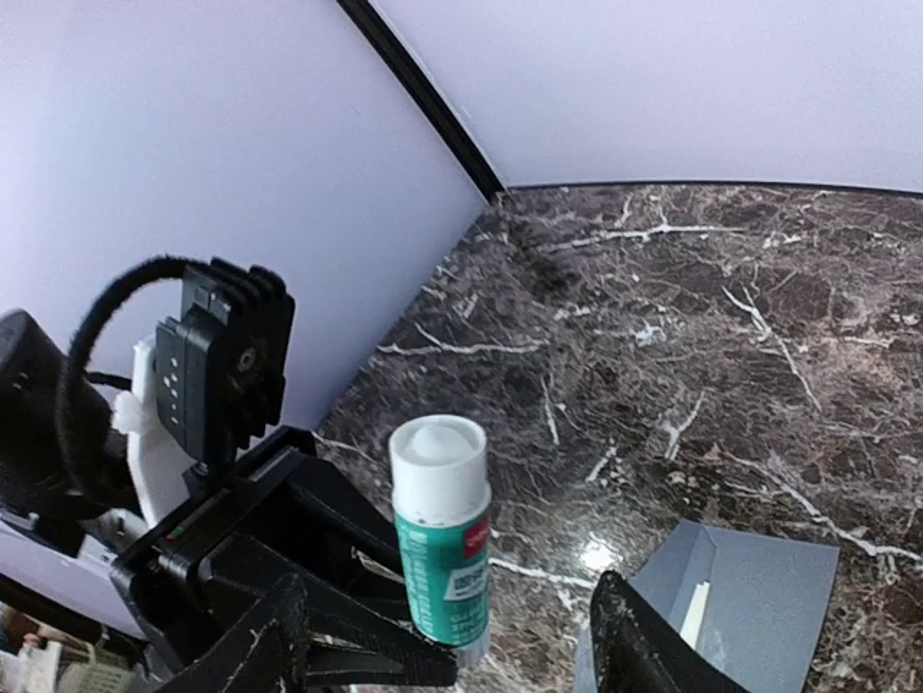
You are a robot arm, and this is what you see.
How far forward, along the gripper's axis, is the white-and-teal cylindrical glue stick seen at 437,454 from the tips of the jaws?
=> 2.4 centimeters
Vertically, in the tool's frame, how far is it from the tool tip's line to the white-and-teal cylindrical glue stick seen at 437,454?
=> Up: 2.0 centimeters
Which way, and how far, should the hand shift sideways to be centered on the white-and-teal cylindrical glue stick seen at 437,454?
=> Left: 0.3 centimeters
